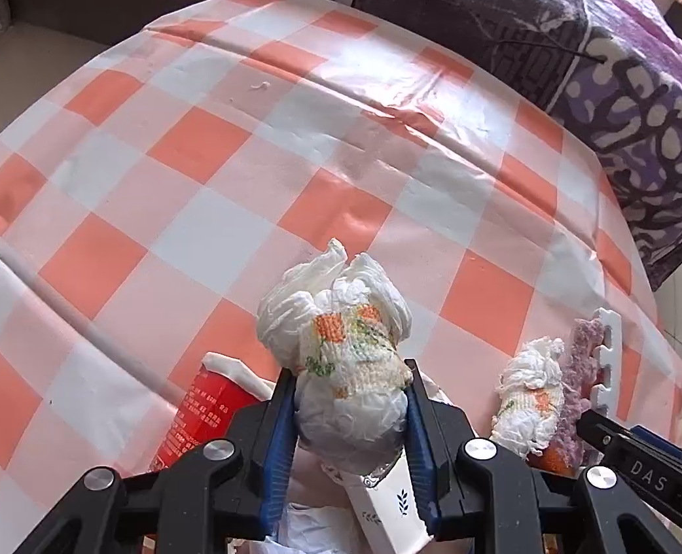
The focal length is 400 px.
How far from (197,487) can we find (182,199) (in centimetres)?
21.1

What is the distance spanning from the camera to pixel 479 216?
269mm

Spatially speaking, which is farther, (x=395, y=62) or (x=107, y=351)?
(x=395, y=62)

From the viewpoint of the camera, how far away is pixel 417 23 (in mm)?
390

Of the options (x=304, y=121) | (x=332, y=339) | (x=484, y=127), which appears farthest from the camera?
(x=484, y=127)

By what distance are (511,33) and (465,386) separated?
0.378 meters

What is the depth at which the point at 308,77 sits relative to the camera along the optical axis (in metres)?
0.296

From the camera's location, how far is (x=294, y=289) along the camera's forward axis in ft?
0.379

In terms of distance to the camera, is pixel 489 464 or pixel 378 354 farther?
pixel 378 354

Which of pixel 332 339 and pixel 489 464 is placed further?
pixel 332 339

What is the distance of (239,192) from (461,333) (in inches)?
6.46

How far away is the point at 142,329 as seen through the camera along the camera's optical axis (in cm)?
20.2

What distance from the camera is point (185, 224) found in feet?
0.769

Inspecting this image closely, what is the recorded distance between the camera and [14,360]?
0.579ft

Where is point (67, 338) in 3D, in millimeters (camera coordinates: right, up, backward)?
(-156, -35, -190)

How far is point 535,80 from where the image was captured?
14.84 inches

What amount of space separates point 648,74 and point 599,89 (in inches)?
2.95

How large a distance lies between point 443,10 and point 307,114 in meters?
0.242

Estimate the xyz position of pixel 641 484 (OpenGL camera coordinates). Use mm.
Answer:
(129, -90, -120)

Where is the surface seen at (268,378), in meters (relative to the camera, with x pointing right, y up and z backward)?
(-0.038, -0.053, -0.205)

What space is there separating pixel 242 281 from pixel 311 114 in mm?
140

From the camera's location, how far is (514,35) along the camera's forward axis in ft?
1.170

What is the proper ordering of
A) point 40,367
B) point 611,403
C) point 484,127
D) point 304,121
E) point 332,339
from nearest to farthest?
point 332,339 → point 40,367 → point 611,403 → point 304,121 → point 484,127
